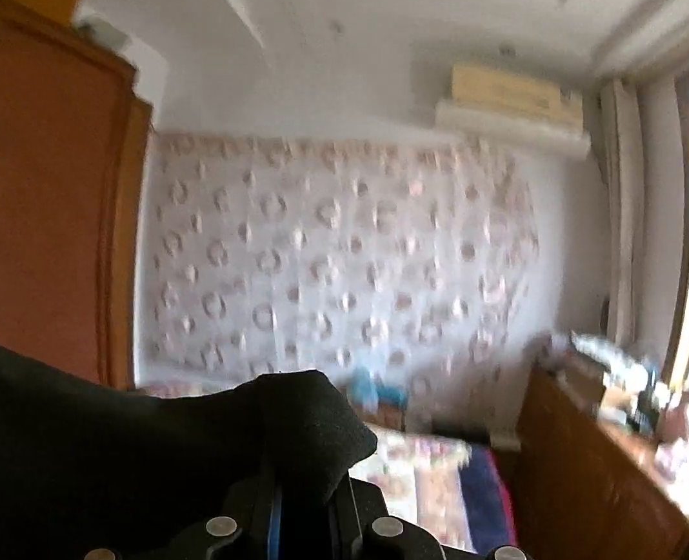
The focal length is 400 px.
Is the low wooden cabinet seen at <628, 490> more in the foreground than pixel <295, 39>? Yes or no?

Yes

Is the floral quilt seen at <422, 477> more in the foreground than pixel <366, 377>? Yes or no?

Yes

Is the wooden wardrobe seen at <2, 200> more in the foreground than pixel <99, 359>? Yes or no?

Yes

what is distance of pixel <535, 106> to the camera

186.4 cm

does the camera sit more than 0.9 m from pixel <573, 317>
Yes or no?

Yes

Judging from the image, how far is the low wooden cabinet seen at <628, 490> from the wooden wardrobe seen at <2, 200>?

212.6 cm

